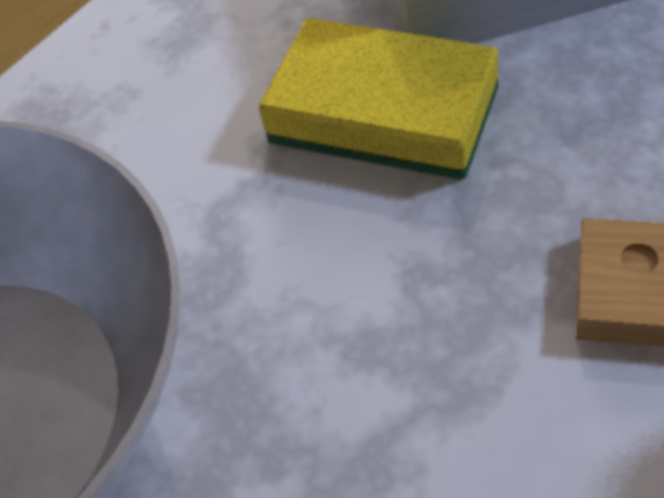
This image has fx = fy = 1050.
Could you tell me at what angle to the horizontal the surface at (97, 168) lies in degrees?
approximately 72 degrees
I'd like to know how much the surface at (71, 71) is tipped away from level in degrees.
approximately 0 degrees
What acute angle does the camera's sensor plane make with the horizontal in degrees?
approximately 36 degrees
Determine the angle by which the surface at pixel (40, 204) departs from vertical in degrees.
approximately 32 degrees
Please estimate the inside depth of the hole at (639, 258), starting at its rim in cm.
approximately 0.3 centimeters
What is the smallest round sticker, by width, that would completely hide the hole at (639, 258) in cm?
approximately 1.4 centimeters
